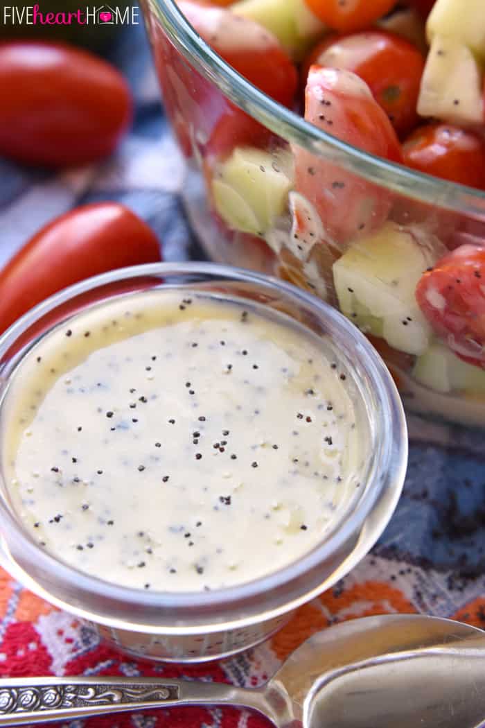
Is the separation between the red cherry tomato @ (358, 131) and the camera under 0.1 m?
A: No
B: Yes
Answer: A
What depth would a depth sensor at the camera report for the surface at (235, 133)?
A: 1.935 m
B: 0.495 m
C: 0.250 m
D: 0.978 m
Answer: C
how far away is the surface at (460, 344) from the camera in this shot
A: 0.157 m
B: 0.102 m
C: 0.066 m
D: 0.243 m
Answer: D
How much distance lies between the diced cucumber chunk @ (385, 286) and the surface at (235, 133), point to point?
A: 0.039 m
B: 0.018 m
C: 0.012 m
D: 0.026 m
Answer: A
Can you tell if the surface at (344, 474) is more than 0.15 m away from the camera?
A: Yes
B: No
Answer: A
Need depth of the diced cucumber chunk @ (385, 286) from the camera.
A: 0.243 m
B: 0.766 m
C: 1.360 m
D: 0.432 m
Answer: A
